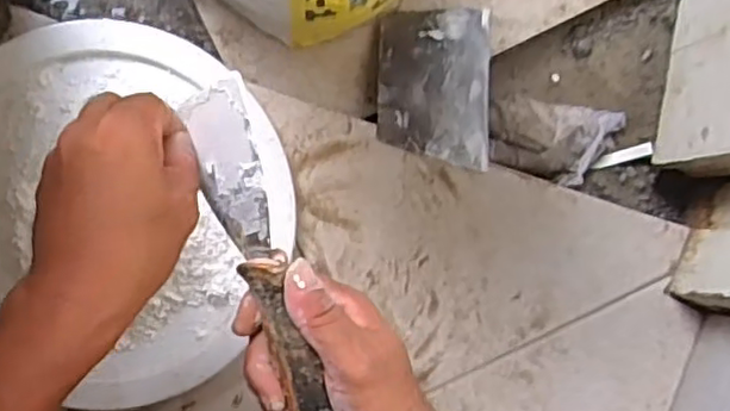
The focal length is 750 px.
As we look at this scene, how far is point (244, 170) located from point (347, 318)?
9.4cm

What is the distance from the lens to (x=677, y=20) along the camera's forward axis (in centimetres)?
73.9

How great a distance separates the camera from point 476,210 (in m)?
0.658

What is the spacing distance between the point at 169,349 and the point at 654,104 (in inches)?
19.53

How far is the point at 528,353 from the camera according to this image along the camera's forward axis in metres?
0.666

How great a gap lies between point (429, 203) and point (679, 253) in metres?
0.222

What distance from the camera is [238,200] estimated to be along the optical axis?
39.7 cm

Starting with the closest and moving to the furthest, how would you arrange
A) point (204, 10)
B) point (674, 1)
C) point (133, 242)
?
point (133, 242), point (204, 10), point (674, 1)

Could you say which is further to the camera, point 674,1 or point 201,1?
point 674,1

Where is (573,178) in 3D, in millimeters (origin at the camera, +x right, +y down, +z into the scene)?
(182, -22, 717)

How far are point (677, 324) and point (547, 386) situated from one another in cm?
12.6

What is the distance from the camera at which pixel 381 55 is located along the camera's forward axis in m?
0.664

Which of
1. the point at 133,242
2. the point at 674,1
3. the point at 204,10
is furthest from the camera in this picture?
the point at 674,1

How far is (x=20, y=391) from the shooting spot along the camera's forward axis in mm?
299

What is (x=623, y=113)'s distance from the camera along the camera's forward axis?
0.739 metres

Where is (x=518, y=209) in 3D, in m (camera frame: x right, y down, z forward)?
(0.125, 0.005, 0.663)

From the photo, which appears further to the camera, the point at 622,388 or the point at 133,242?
the point at 622,388

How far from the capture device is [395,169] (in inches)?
25.34

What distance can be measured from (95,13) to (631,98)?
504 mm

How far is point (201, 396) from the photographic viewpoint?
60.6 centimetres

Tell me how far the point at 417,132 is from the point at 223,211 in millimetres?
269

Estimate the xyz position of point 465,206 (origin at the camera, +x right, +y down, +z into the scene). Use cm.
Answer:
(8.0, 0.3, 65.7)
